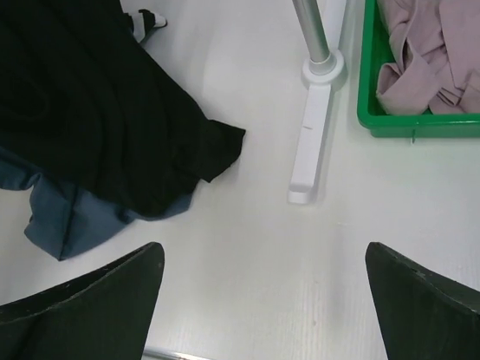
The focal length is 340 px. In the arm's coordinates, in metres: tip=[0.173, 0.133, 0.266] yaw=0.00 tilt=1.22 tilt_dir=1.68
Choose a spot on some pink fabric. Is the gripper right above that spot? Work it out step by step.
Pink fabric: pixel (472, 51)
Spot straight below the gripper: (331, 294)
Offset right in the picture ≈ 0.182 m
Offset up in the picture ≈ 0.263 m
Picture right, in the arm's axes = (cos(yaw), sin(yaw)) = (cos(0.00), sin(0.00)) = (1.000, 0.000)
Picture up, in the arm's axes = (-sin(yaw), cos(yaw)) = (0.000, 1.000)
Move = offset right · picture right + offset up · picture up = 0.182 · (1.000, 0.000) + 0.263 · (0.000, 1.000) = (0.182, 0.263) m
New position = tip + move = (0.173, 0.133) + (0.182, 0.263) = (0.355, 0.396) m
Distance to move = √(0.182² + 0.263²) = 0.320 m
Lined up (within 0.02 m)? 0.320 ≥ 0.02, so no
